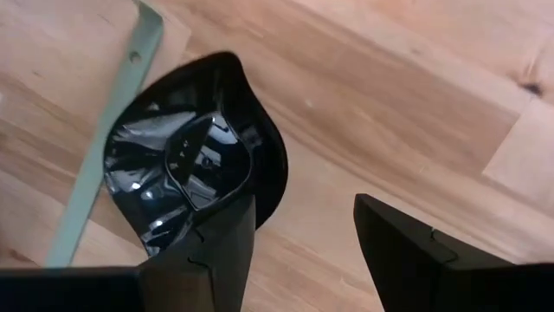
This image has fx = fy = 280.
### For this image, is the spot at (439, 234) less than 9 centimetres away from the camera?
yes

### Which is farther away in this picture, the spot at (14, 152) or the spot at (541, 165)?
the spot at (14, 152)

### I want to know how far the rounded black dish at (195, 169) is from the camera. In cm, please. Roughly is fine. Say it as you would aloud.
fifteen centimetres

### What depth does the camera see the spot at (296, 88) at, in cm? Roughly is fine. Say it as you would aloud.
fifteen centimetres

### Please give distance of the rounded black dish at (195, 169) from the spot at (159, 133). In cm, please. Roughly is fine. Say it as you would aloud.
three centimetres

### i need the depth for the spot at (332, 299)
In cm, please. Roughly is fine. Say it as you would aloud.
sixteen centimetres

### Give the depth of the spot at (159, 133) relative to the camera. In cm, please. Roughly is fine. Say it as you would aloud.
fifteen centimetres

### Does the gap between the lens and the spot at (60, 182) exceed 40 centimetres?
no

